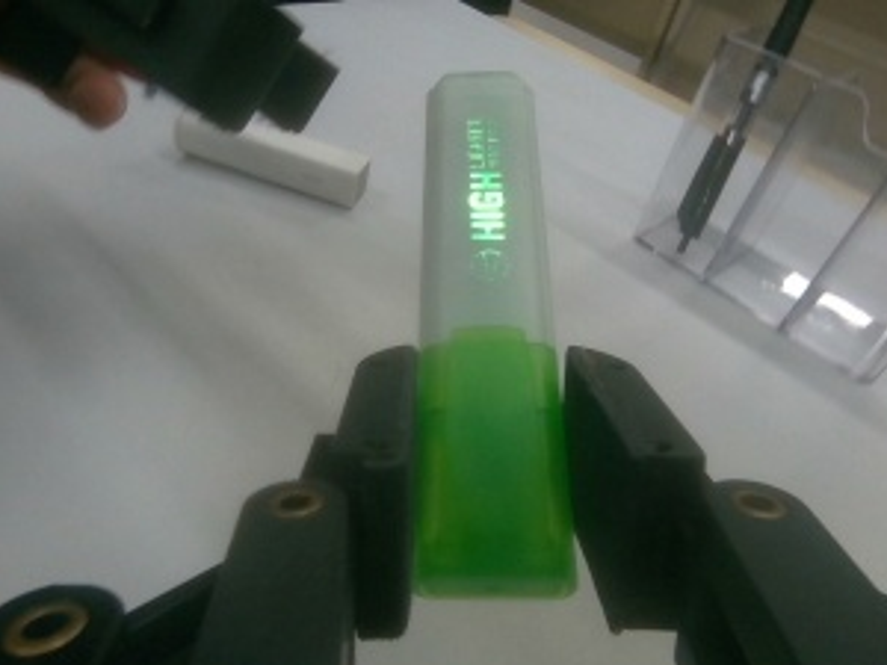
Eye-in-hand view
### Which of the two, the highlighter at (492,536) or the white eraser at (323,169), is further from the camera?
The white eraser sits farther back.

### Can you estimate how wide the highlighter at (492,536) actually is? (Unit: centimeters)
Maybe 1.9 centimeters.

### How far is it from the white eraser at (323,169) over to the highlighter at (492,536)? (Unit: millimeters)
They're about 243 millimeters apart.

